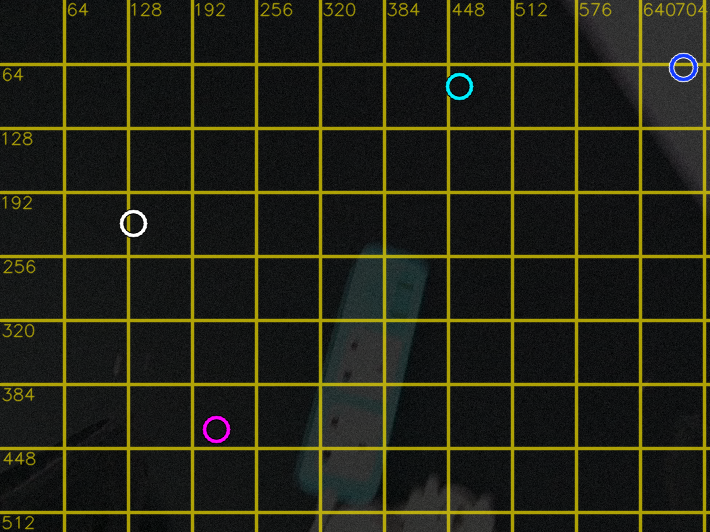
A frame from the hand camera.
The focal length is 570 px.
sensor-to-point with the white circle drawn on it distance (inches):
15.6
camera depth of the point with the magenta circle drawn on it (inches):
14.5
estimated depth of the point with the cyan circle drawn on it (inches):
19.0
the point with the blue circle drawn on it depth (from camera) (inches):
18.6
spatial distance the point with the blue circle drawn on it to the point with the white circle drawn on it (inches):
18.4
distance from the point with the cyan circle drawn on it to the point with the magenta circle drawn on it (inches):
13.1
